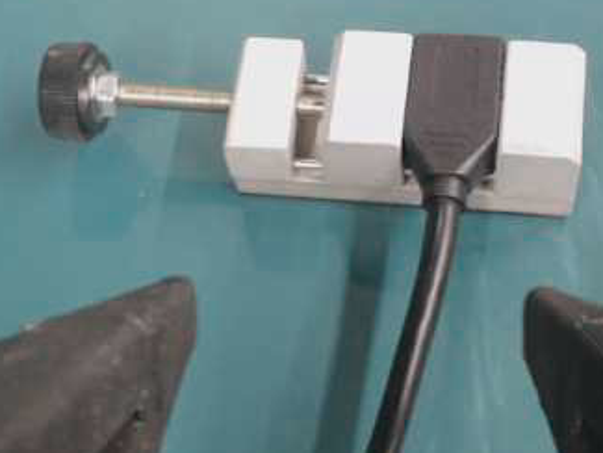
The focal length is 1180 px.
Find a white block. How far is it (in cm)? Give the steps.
Pixel: (260, 129)
Endpoints: (254, 181), (274, 39)
Apparent size = sqrt((274 - 254)^2 + (181 - 39)^2) = 143 px
Real size: about 2.7 cm
Depth = focal length * real size / apparent size = 1180 * 2.7 / 143 = 22.3 cm
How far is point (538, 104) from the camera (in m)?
0.212
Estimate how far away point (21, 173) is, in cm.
23.9
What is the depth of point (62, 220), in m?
0.233
